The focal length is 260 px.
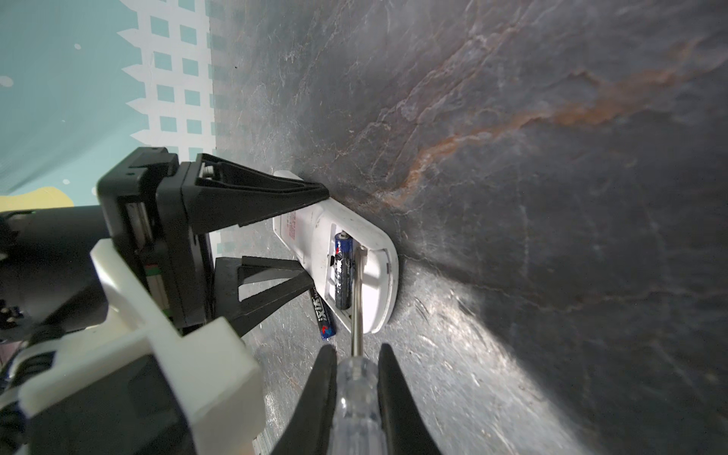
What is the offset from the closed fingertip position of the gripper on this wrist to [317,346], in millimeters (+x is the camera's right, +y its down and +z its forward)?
(-33, 52, 122)

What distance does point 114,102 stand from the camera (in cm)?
52.2

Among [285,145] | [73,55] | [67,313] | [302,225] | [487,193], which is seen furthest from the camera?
[73,55]

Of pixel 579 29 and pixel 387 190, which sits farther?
pixel 387 190

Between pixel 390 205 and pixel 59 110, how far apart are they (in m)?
0.706

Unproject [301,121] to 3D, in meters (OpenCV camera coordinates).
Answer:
(-0.046, -0.073, 0.208)

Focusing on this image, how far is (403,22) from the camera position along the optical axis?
115mm

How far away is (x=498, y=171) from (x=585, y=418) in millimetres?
73

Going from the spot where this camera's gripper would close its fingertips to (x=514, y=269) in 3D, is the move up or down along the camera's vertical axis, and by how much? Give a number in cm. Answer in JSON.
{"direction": "up", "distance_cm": 3.4}

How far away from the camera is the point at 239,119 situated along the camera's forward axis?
37.6 cm

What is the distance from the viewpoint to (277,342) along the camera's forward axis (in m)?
0.308

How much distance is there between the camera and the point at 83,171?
523 mm

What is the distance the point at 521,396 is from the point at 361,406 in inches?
2.31

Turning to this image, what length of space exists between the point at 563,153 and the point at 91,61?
75.5cm

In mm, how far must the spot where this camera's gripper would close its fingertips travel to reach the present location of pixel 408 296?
44

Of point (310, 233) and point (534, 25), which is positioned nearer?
point (534, 25)

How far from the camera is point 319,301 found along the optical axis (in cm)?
19.5

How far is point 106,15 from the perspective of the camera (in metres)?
0.485

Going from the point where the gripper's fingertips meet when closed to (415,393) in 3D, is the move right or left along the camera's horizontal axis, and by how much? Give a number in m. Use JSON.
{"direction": "right", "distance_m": 0.030}

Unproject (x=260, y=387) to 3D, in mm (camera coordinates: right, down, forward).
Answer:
(-31, 50, 80)

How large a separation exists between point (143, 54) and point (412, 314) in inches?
28.24

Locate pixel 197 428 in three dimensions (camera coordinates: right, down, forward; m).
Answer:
(-0.041, 0.050, 0.065)

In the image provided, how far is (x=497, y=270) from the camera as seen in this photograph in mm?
90

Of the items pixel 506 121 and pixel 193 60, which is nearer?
pixel 506 121

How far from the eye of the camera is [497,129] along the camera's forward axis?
8.6 cm

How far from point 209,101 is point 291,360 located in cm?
60.1

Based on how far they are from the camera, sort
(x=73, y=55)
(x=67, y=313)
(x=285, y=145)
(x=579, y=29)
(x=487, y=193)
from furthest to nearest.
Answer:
(x=73, y=55) → (x=285, y=145) → (x=67, y=313) → (x=487, y=193) → (x=579, y=29)
